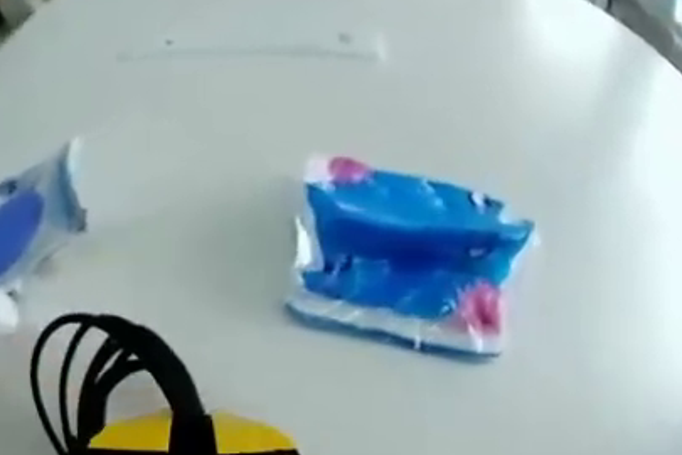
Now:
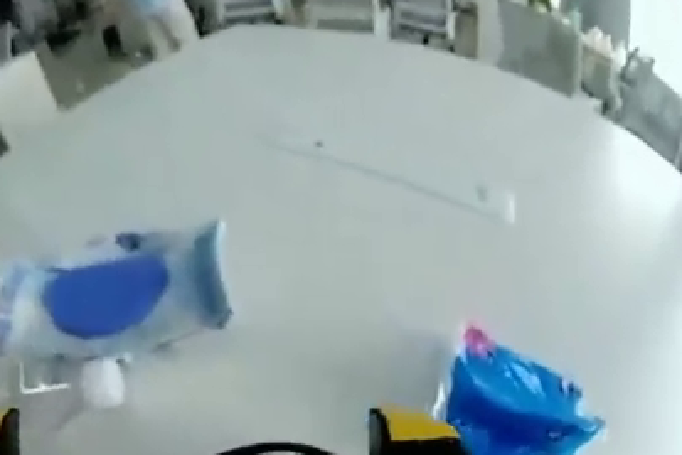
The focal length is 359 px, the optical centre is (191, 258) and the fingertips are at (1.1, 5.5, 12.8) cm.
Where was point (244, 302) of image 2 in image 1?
[110, 202]
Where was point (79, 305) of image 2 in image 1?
out of view
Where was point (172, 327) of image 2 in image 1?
[48, 245]
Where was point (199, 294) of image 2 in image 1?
[63, 206]
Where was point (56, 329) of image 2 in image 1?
out of view
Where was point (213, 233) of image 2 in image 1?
[67, 150]
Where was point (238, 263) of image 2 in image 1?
[104, 170]
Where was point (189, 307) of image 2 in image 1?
[59, 222]
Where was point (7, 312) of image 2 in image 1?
out of view
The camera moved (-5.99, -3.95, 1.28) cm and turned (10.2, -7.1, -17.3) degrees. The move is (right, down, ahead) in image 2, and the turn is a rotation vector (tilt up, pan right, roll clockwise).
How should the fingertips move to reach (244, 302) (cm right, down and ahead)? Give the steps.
In image 1: (110, 202)
Lens distortion: small
Without the rotation = (110, 202) rotated by (-10.2, 7.1, 17.3) degrees = (166, 252)
Shift in x = 166 - 244 = -78 px
Pixels from centre = 166 - 191 = -25 px
Depth = (focal length * move right - pixels from centre * move ahead) / shift = (359 * (-5.99) - (-25) * 1.28) / (-78) = (-2150.41 - (-32)) / (-78) = -2118.41 / (-78) = 27.2 cm
Right of the camera = (x - centre x) * depth / focal length = (244 - 191) * 27.2 / 359 = 4.0 cm
Down from the camera = (y - centre y) * depth / focal length = (302 - 258) * 27.2 / 359 = 3.3 cm
From the fingertips = (right, down, depth) - fingertips = (4.0, 3.3, 27.2) - (1.1, 5.5, 12.8) = (2.9, -2.2, 14.4) cm
Between the fingers? no
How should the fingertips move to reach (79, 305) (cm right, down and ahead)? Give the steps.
In image 1: out of view, so can't triangulate
Estimated depth: about 27.7 cm
Right of the camera: about -9.0 cm
Down from the camera: about 3.8 cm
From the fingertips = (right, down, depth) - fingertips = (-9.0, 3.8, 27.7) - (1.1, 5.5, 12.8) = (-10.1, -1.7, 14.9) cm
Between the fingers? no
